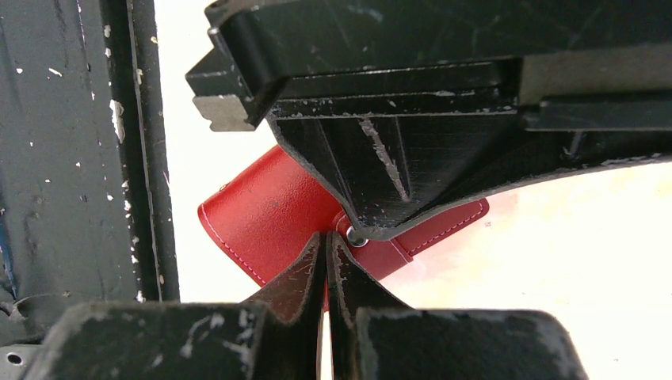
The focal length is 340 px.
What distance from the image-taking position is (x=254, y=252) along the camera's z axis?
0.146 meters

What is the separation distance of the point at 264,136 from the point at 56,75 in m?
0.088

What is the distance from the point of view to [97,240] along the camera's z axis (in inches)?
6.59

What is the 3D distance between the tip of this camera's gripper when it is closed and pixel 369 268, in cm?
2.2

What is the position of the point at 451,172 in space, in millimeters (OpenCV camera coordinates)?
(31, -5, 91)

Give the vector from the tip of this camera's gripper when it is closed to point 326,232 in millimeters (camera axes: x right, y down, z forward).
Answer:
(0, -4, -5)

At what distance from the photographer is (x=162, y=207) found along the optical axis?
0.544 ft

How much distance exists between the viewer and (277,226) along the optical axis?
0.144 m

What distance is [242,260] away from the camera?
5.78 inches

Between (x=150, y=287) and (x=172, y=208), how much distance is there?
0.050 metres

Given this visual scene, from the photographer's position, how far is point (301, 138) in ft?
0.278

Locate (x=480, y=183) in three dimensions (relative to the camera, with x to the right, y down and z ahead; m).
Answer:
(0.037, -0.002, 0.086)

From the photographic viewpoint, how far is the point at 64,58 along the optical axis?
0.138 meters

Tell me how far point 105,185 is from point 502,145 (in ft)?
0.543

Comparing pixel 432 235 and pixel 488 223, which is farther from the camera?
pixel 488 223

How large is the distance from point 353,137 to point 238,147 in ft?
0.265

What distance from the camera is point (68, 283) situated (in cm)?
17.5

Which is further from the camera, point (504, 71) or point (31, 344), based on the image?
point (31, 344)

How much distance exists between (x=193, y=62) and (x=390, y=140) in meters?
0.102

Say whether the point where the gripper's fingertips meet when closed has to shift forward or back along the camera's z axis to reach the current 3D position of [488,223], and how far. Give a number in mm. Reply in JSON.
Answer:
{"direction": "forward", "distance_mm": 21}

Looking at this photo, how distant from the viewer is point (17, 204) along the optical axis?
0.522 feet

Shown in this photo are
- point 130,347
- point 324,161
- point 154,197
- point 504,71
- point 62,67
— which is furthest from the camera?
point 154,197

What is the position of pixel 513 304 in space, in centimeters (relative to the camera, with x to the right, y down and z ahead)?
(9.9, 6.2, 18.9)

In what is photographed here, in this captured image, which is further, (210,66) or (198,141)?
(198,141)

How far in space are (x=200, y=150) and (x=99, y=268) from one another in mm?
85

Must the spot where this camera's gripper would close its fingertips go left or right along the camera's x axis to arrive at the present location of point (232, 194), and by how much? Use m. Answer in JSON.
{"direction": "left", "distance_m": 0.039}

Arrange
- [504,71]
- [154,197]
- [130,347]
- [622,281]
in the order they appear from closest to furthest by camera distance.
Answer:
[130,347], [504,71], [154,197], [622,281]
